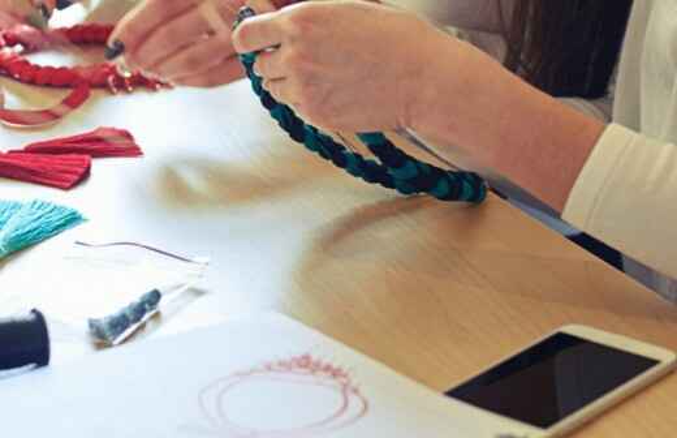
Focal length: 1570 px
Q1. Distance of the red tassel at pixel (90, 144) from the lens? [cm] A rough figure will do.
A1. Somewhere near 109 centimeters.

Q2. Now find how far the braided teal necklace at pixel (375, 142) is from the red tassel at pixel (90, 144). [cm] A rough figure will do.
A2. About 21 centimeters.

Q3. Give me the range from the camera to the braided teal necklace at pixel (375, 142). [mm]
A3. That's 999 millimeters.

